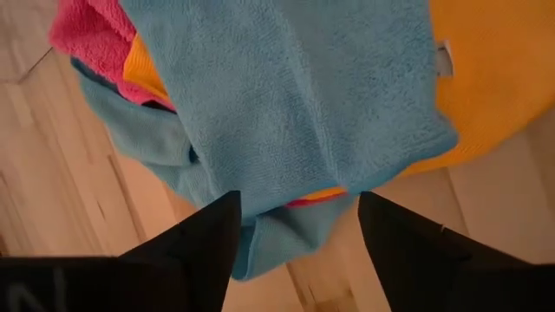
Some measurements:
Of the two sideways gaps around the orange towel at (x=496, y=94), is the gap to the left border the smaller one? no
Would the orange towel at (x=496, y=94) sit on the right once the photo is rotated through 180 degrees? no
